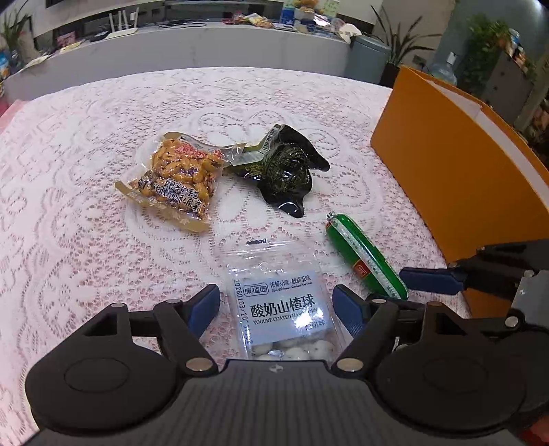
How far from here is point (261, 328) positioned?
5.56 inches

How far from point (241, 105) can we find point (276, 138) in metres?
0.121

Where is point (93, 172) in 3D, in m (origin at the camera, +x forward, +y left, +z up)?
(0.206, 0.183, 0.056)

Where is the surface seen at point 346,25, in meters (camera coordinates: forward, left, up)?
(1.310, -0.484, 1.403)

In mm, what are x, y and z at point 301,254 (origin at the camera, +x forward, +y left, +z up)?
(193, -19, -20)

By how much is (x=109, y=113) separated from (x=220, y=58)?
1.366 m

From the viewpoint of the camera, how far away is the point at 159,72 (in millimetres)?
367

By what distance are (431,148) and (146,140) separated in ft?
0.983

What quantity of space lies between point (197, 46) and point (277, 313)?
1622mm

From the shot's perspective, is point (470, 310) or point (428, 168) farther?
point (428, 168)

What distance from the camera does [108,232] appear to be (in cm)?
17.4

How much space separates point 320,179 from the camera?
0.247 metres

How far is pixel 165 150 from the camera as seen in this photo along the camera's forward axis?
0.675 feet

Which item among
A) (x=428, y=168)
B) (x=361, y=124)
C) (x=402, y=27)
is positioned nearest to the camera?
(x=428, y=168)

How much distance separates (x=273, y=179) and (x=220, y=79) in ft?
0.889

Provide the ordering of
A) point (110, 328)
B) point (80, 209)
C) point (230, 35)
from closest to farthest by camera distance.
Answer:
1. point (110, 328)
2. point (80, 209)
3. point (230, 35)

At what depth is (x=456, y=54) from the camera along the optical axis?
4.999 ft

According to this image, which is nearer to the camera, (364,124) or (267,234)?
(267,234)

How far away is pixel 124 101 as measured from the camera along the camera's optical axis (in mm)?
295

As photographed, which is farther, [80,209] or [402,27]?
[402,27]

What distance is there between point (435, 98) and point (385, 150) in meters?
0.099

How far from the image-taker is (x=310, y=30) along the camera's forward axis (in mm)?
1264

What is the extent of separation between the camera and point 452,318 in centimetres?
7.1
